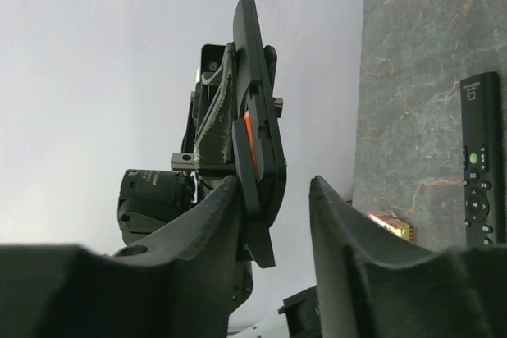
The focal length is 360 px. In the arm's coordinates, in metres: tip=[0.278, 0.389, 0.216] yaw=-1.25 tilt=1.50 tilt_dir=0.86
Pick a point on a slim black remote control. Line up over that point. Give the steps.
Slim black remote control: at (481, 98)
Going straight down, the gripper lands: right of the image
Error right in the image ≈ -0.113 m
Error up in the image ≈ 0.073 m
Image right, in the arm's axes = (cos(yaw), sin(yaw)) = (cos(-1.25), sin(-1.25)) = (0.315, -0.949)
Image up, in the arm's axes = (-sin(yaw), cos(yaw)) = (0.949, 0.315)
Move = error right × image right + error up × image up = -0.113 × (0.315, -0.949) + 0.073 × (0.949, 0.315) = (0.034, 0.130) m
New position = tip + move = (0.278, 0.389) + (0.034, 0.130) = (0.312, 0.519) m
Length of the move = √(0.034² + 0.130²) = 0.134 m
Lined up already (within 0.02 m)? 0.134 ≥ 0.02, so no
